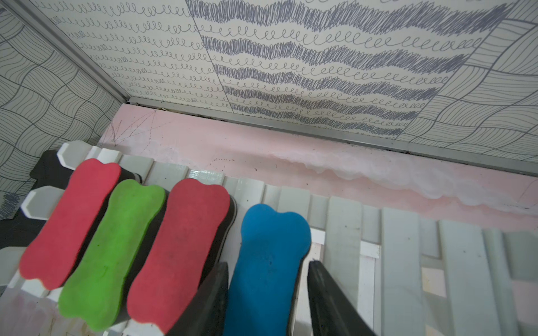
Centering the claw on the green eraser seen at 90,300 means moving it 9.0 cm left and 1.3 cm down.
The range from the camera to the green eraser seen at 90,300 is 9.6 cm.
For alignment with the red eraser seen at 49,258, the direction of travel is left.
The red eraser seen at 49,258 lies ahead of the gripper tips, along the gripper axis, by 1.0 cm.
